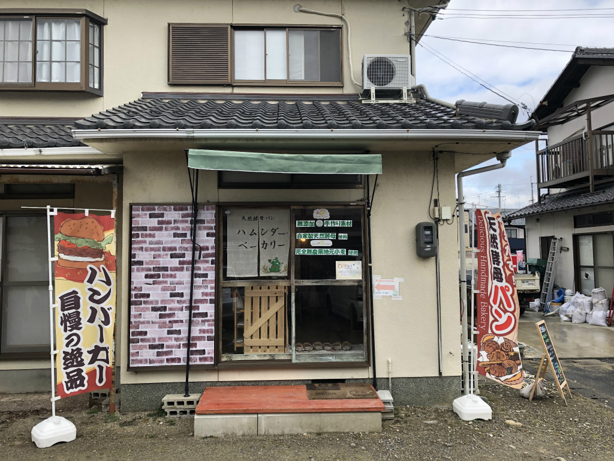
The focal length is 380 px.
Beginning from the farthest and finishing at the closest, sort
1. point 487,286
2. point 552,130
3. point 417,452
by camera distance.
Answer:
1. point 552,130
2. point 487,286
3. point 417,452

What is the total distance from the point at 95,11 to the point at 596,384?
10876 mm

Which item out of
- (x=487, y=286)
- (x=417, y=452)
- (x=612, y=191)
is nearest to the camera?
(x=417, y=452)

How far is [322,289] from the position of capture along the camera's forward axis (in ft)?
18.3

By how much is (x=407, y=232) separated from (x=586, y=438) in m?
3.19

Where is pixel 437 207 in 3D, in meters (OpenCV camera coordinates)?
(1.85, -0.32, 5.45)

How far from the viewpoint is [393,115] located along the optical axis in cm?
562

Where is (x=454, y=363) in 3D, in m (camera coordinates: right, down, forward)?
(2.08, 1.87, 5.41)

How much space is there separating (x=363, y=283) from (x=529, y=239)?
15.1m

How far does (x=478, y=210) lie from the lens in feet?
17.2

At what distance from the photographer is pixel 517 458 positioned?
4098 millimetres

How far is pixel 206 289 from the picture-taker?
5301 mm

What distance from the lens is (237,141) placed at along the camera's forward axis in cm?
498

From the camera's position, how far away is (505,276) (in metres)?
5.19

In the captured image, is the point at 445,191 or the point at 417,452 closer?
the point at 417,452

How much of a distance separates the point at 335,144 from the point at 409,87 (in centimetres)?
253

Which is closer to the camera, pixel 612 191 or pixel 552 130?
pixel 612 191

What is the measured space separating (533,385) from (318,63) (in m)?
6.43

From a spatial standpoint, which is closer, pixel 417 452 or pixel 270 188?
pixel 417 452

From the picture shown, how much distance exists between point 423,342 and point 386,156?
8.80ft

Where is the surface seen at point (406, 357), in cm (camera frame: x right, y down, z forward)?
(139, 177, 538)

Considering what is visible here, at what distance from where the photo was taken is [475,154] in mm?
5574

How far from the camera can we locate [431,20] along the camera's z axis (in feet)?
25.2
